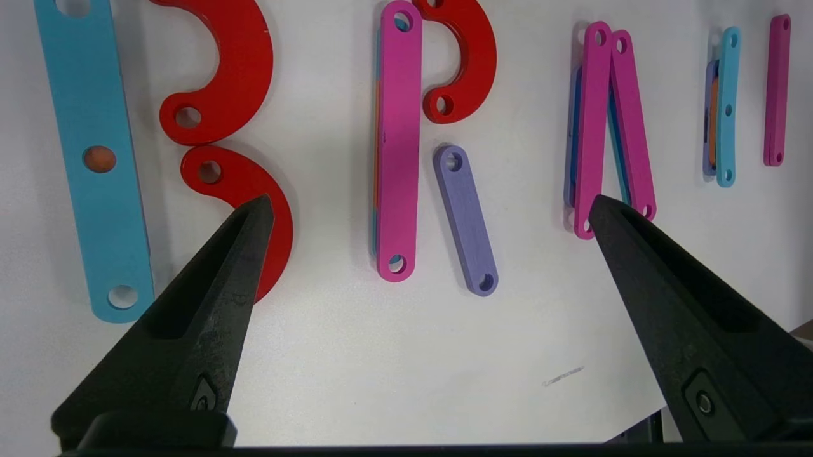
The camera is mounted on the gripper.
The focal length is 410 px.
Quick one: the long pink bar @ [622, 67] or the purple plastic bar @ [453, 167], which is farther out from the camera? long pink bar
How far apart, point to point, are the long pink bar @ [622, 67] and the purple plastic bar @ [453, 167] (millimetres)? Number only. 135
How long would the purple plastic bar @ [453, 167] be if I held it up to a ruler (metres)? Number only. 0.086
